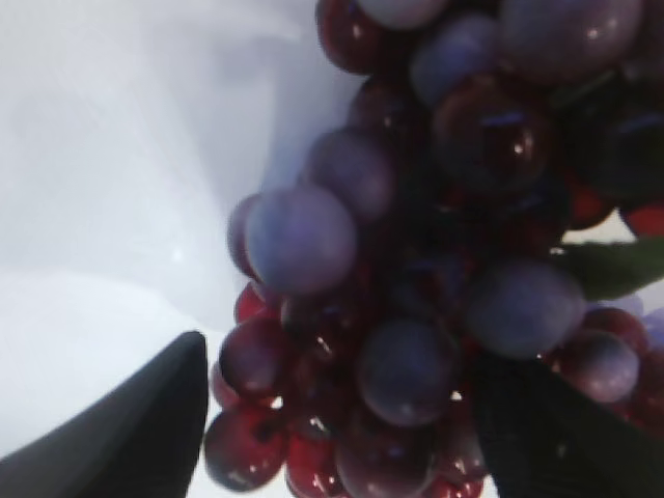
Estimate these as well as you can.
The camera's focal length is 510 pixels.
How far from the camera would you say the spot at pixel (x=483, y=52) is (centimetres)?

9.5 centimetres

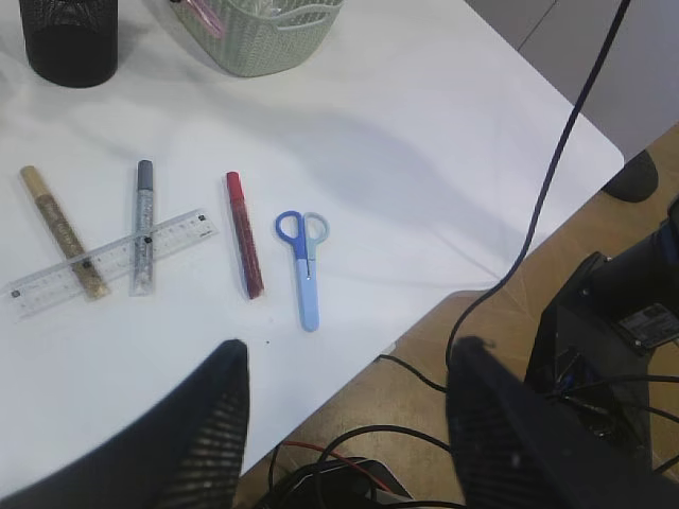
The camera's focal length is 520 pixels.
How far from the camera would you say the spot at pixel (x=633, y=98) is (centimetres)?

120.2 centimetres

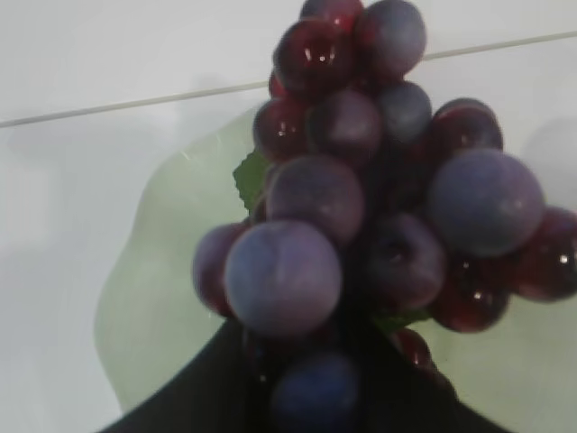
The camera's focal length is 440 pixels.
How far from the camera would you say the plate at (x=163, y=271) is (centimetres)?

20.6 centimetres

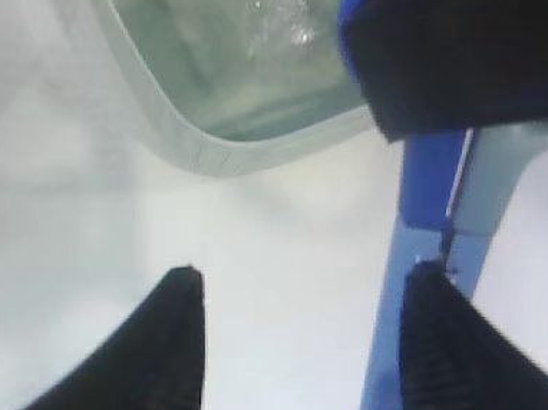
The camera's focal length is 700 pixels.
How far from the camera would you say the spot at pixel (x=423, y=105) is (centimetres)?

11.4 centimetres

